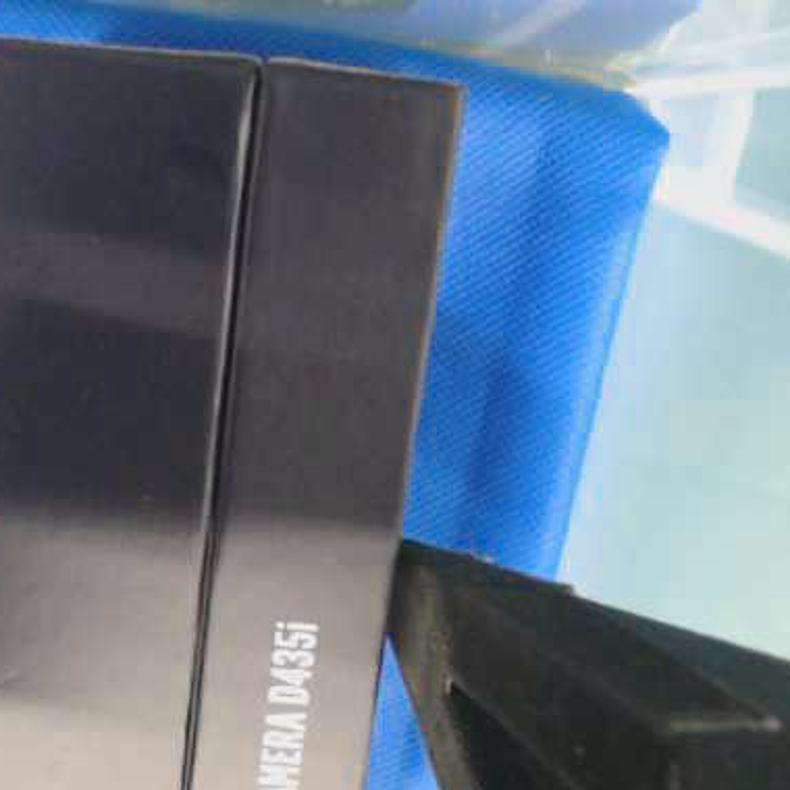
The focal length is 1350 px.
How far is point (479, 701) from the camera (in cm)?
13.0
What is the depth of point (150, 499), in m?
0.134
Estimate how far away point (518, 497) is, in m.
0.220
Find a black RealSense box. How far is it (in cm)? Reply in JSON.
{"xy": [354, 146], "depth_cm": 12.6}
